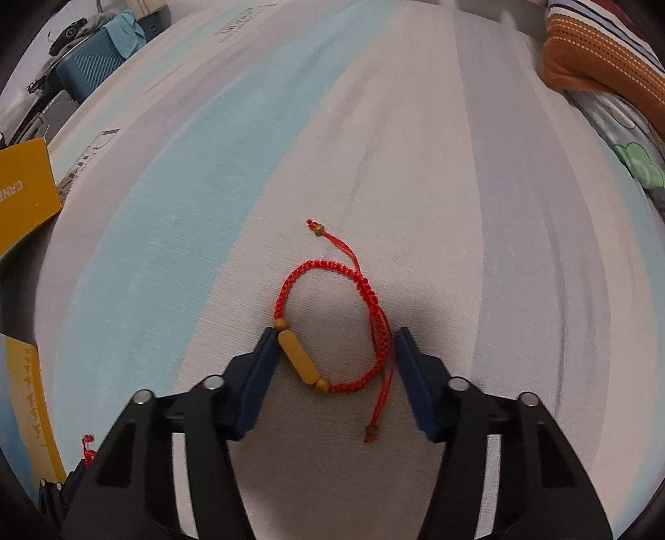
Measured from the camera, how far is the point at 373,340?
0.120 metres

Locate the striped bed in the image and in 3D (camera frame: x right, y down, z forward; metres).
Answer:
(415,146), at (0.061, -0.099, 0.180)

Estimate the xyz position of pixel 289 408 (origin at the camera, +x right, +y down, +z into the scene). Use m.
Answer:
(-0.023, 0.065, 0.107)

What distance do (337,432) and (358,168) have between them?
0.162m

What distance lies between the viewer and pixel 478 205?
15.6 centimetres

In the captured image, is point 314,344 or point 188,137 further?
point 188,137

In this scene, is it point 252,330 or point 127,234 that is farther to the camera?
point 127,234

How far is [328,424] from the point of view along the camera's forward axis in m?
0.104

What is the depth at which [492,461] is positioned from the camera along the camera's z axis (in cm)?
9.1

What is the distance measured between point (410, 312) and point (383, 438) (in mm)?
65

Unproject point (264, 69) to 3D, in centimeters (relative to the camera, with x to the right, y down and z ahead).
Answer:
(-9.9, -26.5, 25.0)

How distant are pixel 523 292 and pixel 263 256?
16.0 centimetres

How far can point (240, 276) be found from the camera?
0.136 metres

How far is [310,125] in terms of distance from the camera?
19.1cm

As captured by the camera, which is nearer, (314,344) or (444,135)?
(314,344)

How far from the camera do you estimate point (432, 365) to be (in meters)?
0.088

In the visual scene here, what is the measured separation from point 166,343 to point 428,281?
154 millimetres

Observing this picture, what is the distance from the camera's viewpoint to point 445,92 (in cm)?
22.3
